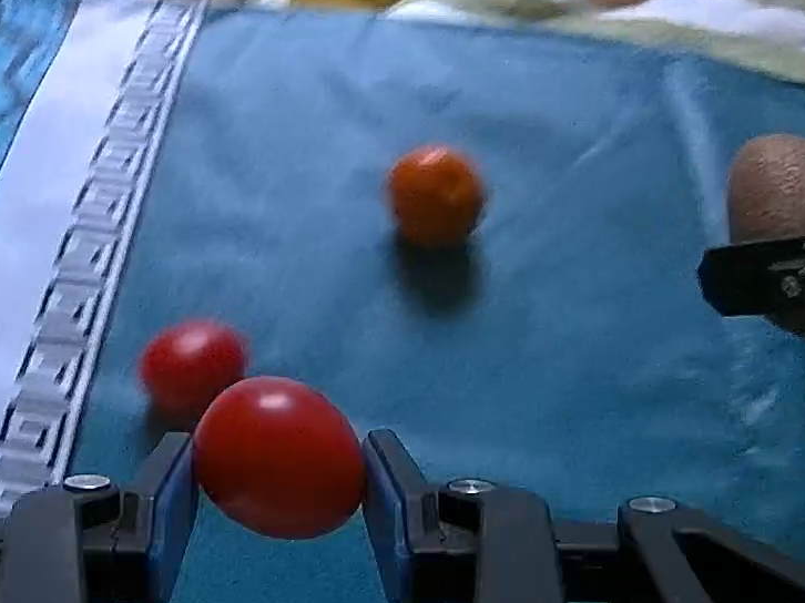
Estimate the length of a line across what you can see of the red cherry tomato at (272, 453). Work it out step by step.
Actual size: about 3.0 cm
Edge pixels: (217, 397), (341, 522)
Size in pixels = sqrt((341 - 217)^2 + (522 - 397)^2) = 176 px
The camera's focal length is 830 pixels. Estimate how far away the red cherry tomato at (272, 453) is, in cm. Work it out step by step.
Distance = focal length * actual size / size in pixels = 830 * 3.0 / 176 = 14.1 cm
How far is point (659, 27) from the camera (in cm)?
70.9
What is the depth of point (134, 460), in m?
0.26
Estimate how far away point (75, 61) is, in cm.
37.0
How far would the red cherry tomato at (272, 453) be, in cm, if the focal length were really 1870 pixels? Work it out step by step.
Distance = focal length * actual size / size in pixels = 1870 * 3.0 / 176 = 31.9 cm
